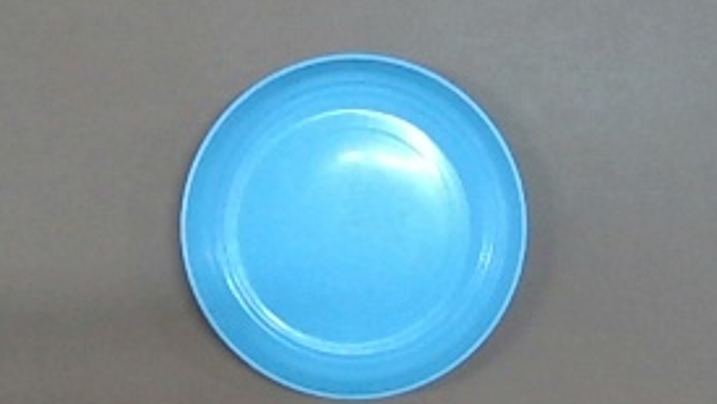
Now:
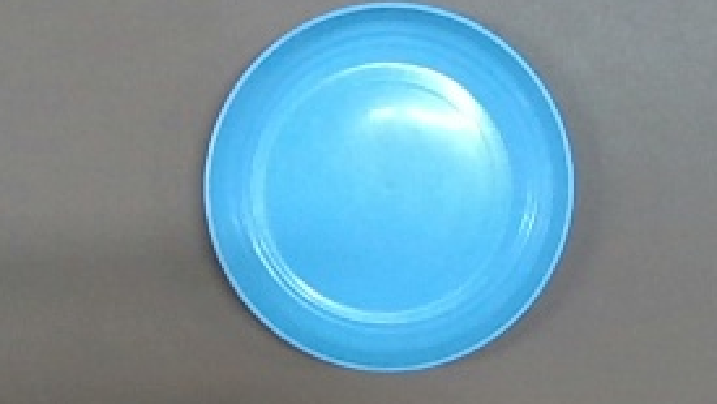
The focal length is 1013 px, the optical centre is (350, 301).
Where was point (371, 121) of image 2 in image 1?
[338, 164]
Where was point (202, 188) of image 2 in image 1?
[178, 228]
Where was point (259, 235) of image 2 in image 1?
[233, 273]
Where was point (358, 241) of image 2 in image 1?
[326, 276]
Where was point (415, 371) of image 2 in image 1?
[381, 399]
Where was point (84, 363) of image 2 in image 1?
[65, 394]
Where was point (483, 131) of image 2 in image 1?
[442, 173]
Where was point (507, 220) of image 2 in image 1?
[465, 256]
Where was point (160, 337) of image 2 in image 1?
[138, 369]
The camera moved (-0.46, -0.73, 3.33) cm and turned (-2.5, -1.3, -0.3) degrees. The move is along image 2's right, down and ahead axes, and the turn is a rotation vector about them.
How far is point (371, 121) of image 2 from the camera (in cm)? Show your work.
Same point in image 1: (338, 164)
Lens distortion: small
With the camera's turn undone = (338, 164) rotated by (2.5, 1.3, 0.3) degrees = (362, 119)
Parallax in x = 362 - 371 = -9 px, too small to triangulate
Estimated depth ≈ 55.1 cm
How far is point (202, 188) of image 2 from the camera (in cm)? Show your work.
Same point in image 1: (178, 228)
Lens distortion: small
With the camera's turn undone = (178, 228) rotated by (2.5, 1.3, 0.3) degrees = (201, 183)
Parallax in y = 183 - 188 = -5 px, too small to triangulate
Estimated depth ≈ 56.6 cm
